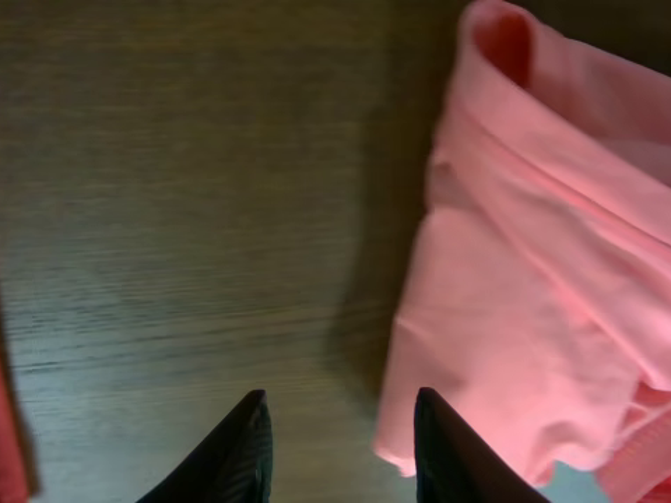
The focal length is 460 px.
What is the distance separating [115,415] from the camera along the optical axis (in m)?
0.227

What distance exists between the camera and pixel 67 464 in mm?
237

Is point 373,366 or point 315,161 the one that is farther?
point 373,366

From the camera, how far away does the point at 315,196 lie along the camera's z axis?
19.1 centimetres

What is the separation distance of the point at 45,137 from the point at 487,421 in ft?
0.678

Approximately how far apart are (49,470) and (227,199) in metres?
0.178

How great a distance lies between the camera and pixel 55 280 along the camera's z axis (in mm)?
194

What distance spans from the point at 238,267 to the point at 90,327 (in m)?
0.073

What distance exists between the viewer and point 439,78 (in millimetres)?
177

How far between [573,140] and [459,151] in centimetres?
3.8

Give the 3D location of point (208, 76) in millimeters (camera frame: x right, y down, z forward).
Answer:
(-46, -65, 168)

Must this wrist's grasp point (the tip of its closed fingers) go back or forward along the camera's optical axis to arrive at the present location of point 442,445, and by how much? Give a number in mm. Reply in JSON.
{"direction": "back", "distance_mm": 25}

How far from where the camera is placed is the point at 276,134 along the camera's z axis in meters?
0.179

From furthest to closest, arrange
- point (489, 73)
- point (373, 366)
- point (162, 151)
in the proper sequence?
point (373, 366) → point (162, 151) → point (489, 73)

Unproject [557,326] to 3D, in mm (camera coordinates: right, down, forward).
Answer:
(86, 29, 173)

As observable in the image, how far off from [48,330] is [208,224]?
89 millimetres

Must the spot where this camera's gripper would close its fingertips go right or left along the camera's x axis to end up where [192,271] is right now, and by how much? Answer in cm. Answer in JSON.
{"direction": "left", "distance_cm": 6.4}

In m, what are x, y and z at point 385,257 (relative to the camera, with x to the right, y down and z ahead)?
(0.023, 0.003, 0.207)

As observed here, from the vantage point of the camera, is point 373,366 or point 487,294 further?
point 373,366

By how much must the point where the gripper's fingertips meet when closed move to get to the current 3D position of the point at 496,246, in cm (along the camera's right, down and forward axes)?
(6.0, -3.6, 7.7)

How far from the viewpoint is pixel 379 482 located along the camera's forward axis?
0.882 ft

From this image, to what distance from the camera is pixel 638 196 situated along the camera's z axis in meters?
0.152

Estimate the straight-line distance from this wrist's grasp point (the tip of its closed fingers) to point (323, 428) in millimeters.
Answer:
163

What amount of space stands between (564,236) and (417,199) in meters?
0.061

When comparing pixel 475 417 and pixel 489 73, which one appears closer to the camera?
pixel 489 73

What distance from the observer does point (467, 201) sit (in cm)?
17.2

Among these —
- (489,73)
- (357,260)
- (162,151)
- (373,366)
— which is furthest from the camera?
(373,366)
